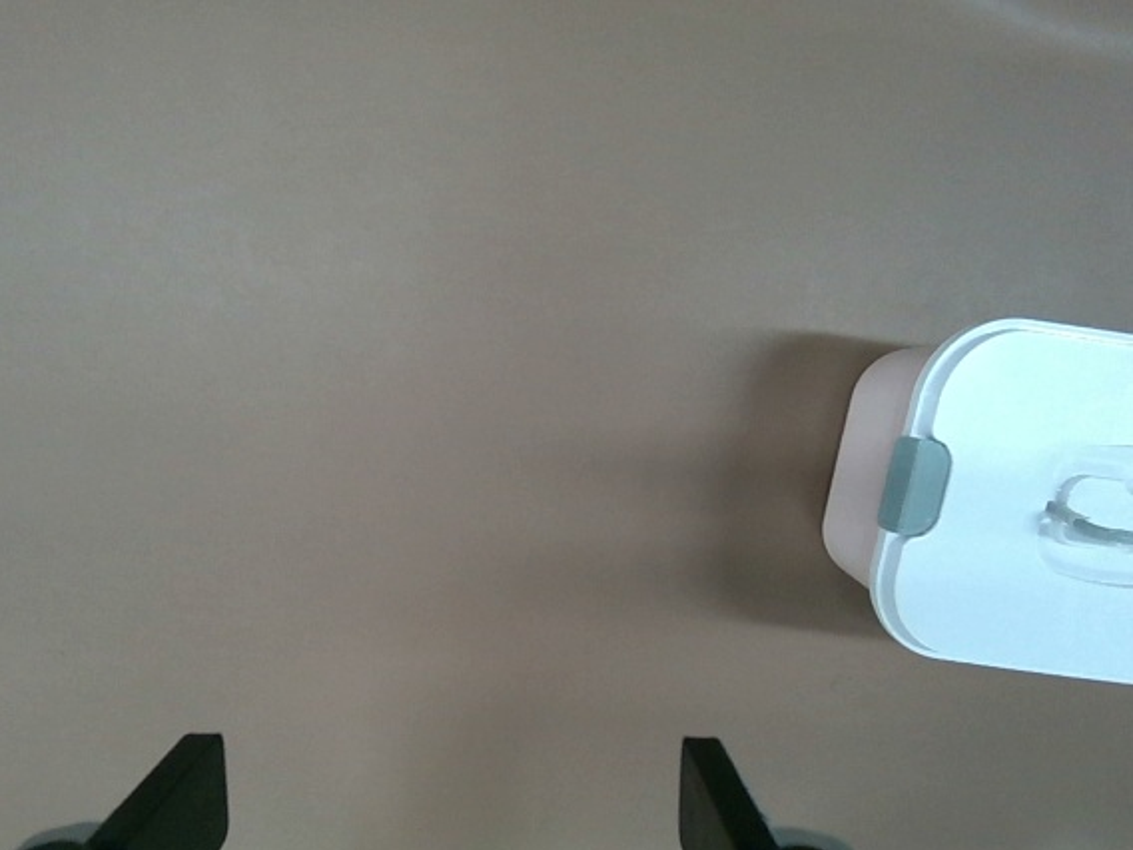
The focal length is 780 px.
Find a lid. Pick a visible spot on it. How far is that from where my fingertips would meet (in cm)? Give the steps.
Where the fingertips would meet: pixel (452, 779), depth ~ 16.4 cm
Lid: pixel (1002, 567), depth ~ 53.3 cm
Ahead = object depth - fingertip depth = 53.3 - 16.4 = 36.9 cm
Right of the fingertips ~ 35.9 cm
Down from the fingertips ~ -0.7 cm
Distance = sqrt(ahead**2 + right**2 + down**2) = sqrt(36.9**2 + 35.9**2 + (-0.7)**2) = 51.5 cm
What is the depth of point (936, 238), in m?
0.640
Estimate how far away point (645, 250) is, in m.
0.627
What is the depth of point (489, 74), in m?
0.596
